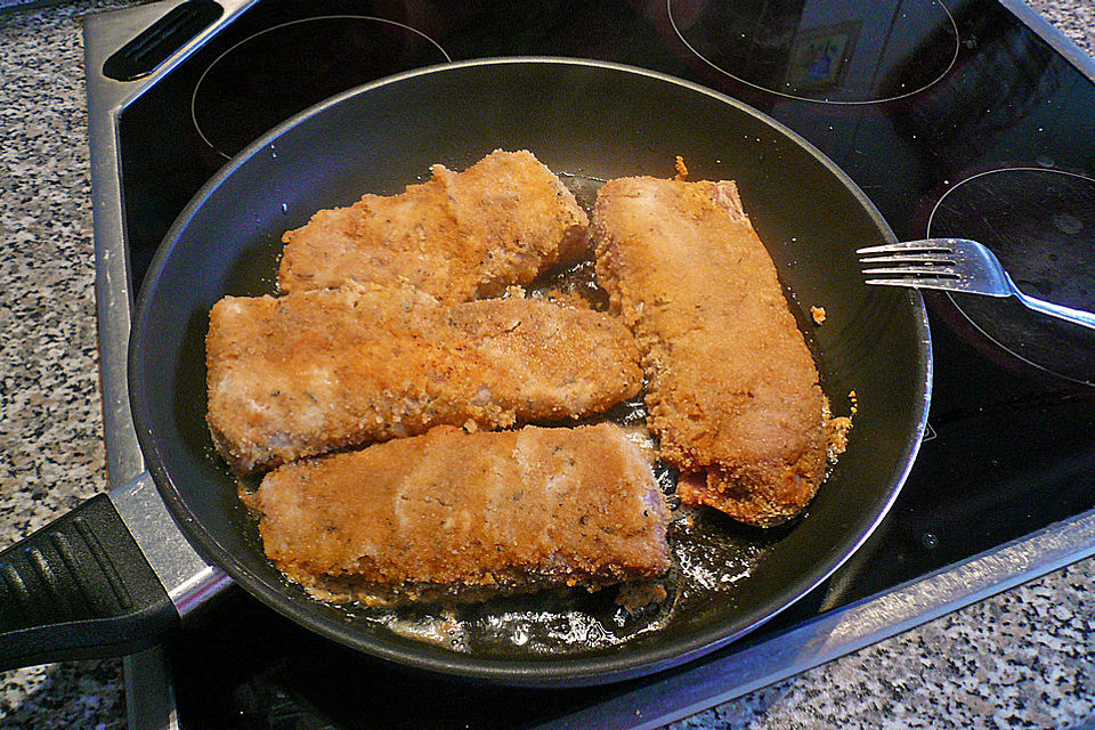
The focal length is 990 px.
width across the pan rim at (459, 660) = 24.7 centimeters
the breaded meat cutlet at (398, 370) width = 5.6 centimeters
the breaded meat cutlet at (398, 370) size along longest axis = 16.8 centimeters
